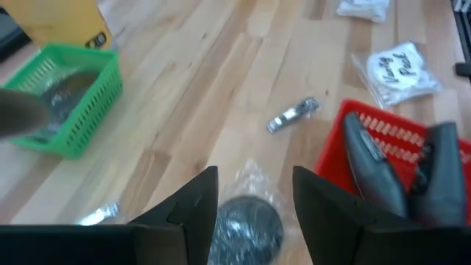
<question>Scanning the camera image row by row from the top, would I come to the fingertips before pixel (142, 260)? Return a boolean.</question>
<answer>True.</answer>
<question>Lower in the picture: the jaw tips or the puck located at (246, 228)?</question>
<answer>In the picture, the puck located at (246, 228) appears lower than the jaw tips.</answer>
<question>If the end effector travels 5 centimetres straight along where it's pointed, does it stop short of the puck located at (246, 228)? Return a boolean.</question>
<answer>true</answer>
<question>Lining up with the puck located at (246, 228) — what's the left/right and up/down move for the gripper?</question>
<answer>0.1 centimetres to the left and 11.5 centimetres down should do it.</answer>
